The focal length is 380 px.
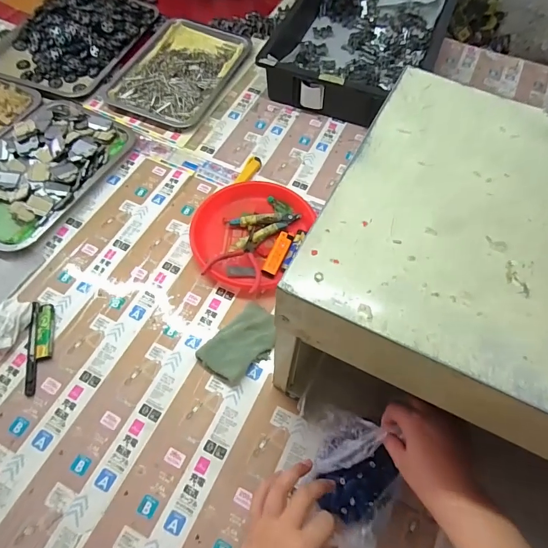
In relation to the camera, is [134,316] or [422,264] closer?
[422,264]

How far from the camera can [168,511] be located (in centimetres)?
43.0

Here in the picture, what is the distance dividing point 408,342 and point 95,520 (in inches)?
16.16

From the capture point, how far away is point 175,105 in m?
0.74

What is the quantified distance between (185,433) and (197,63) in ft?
2.41

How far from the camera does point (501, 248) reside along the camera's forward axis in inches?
11.06

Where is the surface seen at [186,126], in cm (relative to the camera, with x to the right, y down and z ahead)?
(-16.9, -28.5, 73.1)

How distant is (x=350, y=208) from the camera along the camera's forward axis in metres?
0.30

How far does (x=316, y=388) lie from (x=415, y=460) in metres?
0.16

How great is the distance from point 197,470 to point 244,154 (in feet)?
1.72

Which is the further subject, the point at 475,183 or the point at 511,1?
the point at 511,1

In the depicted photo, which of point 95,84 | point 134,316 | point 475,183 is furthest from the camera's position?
point 95,84

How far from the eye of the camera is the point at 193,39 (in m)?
0.84

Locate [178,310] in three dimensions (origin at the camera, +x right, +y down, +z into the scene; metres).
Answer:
(-0.140, 0.053, 0.555)

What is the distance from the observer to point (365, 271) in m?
0.27

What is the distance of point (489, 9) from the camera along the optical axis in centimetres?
149.3

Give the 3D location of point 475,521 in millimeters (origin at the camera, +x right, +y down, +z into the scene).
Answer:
(151, 186, 285)

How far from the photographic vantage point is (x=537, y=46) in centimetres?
159.7

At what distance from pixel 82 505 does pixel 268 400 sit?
0.787 ft

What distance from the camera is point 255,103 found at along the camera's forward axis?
0.77 metres

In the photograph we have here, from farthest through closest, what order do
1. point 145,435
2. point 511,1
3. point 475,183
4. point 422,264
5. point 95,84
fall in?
point 511,1 → point 95,84 → point 145,435 → point 475,183 → point 422,264

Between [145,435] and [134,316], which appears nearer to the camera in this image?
[145,435]

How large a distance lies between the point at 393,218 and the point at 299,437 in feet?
1.02
